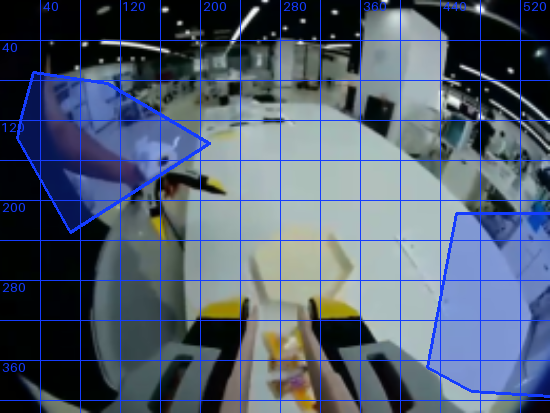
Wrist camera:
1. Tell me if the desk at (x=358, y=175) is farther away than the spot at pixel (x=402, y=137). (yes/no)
no
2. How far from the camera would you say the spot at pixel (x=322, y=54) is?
about 454.4 cm
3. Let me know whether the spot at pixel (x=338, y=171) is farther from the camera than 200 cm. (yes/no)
no
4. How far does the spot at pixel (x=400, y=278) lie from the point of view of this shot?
about 40.1 cm
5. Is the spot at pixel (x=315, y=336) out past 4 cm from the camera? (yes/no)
yes
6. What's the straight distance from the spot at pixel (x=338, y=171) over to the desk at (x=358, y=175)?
about 8.4 cm
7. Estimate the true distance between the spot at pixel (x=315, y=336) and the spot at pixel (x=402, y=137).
about 322.5 cm
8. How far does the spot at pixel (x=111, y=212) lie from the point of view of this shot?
about 186.7 cm
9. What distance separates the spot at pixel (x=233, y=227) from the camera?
about 52.1 cm
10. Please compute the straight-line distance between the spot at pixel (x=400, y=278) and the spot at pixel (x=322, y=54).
about 644.6 cm
